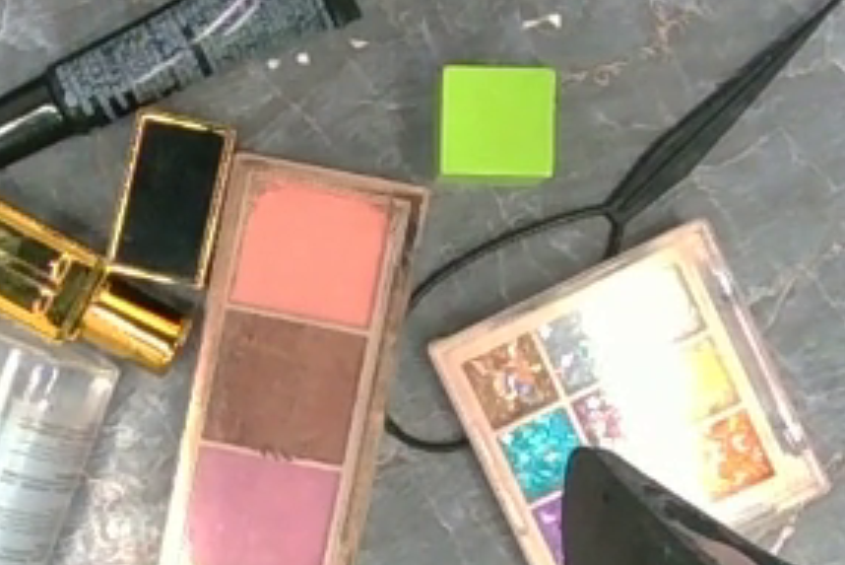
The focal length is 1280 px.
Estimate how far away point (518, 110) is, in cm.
28.3
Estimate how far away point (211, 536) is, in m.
0.304
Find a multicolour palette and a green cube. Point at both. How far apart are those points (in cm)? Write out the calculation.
Multicolour palette: at (627, 403), depth ≈ 30.1 cm
Green cube: at (497, 119), depth ≈ 28.3 cm
Offset in the image plane ≈ 7.2 cm
Depth offset = 30.1 − 28.3 = 1.8 cm
Distance = √(offset in the image plane² + depth offset²) = √(7.2² + 1.8²) = 7.4 cm
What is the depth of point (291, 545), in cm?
30.4
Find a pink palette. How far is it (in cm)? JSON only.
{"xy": [288, 386], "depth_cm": 30.1}
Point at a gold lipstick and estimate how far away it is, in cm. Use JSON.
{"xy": [16, 261], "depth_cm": 28.9}
